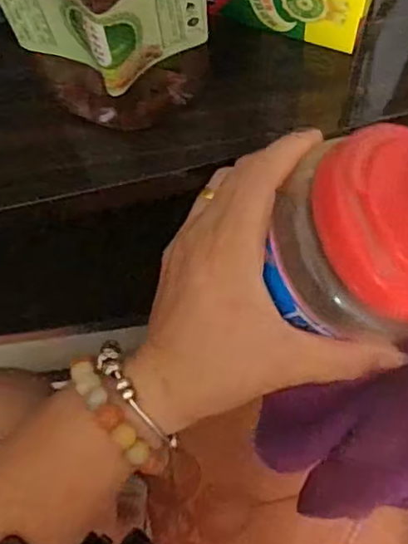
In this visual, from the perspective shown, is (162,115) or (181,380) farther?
(162,115)

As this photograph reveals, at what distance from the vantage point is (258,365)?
26.7 cm

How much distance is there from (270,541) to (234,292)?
0.55 metres

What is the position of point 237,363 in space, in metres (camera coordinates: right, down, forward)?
(0.016, 0.040, 0.266)

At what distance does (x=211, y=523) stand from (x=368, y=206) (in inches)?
23.05

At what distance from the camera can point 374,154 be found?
0.23 m

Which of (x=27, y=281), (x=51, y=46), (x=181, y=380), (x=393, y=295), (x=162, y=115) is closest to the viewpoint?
(x=393, y=295)

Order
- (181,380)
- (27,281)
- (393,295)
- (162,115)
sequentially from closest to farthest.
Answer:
(393,295)
(181,380)
(162,115)
(27,281)

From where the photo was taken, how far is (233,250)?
10.07 inches

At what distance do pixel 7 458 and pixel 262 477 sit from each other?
50.1 centimetres

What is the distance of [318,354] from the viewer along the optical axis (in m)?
0.27

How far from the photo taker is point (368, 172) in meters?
0.23

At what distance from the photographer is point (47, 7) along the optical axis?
26.7cm

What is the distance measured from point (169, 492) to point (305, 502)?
0.749 ft

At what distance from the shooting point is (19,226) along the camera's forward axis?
68.6cm

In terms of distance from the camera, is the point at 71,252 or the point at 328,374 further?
the point at 71,252

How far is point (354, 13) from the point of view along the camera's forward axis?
304mm

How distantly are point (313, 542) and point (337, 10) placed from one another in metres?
0.61

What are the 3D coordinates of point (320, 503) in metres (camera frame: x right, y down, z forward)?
(0.103, 0.200, 0.528)

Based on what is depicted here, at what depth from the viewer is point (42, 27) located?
11.17 inches

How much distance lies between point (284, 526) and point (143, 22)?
622 mm

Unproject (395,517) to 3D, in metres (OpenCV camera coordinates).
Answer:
(0.222, 0.279, 0.684)

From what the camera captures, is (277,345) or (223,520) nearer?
(277,345)
